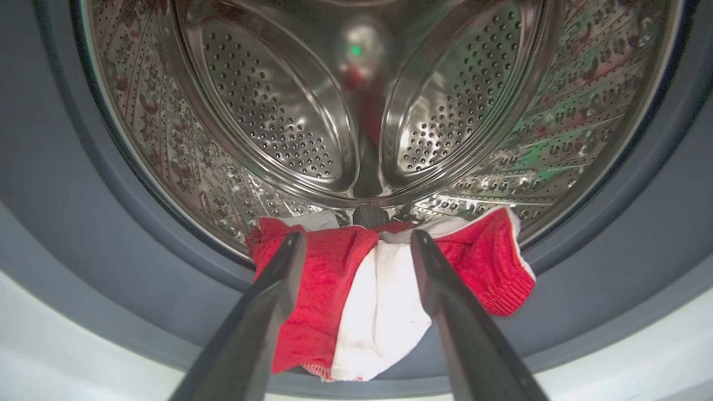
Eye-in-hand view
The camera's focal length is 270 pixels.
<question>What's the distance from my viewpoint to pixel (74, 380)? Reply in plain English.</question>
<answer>150 millimetres, roughly.</answer>
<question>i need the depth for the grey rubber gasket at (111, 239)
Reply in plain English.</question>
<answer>It's about 142 millimetres away.</answer>
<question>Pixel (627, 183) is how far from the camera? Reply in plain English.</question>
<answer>It's roughly 125 millimetres from the lens.</answer>
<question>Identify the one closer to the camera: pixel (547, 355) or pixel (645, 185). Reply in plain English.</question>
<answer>The nearer one is pixel (645, 185).</answer>
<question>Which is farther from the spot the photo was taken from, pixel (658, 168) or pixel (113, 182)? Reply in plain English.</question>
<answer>Pixel (113, 182), I'd say.</answer>
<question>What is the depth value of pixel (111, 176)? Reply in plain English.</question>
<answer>That's 155 millimetres.</answer>
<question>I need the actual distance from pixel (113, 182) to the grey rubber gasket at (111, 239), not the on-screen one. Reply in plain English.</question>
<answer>37 millimetres or so.</answer>
